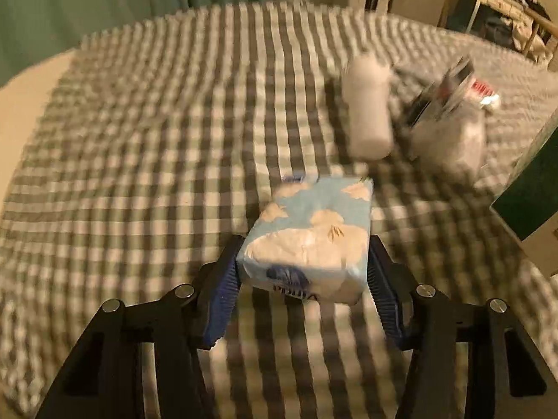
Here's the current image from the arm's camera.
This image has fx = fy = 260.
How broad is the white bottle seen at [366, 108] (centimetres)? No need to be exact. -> 3cm
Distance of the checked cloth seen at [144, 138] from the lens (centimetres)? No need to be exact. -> 19cm
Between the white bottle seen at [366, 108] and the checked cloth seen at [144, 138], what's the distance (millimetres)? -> 186mm
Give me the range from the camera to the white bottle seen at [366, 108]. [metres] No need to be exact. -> 0.20m
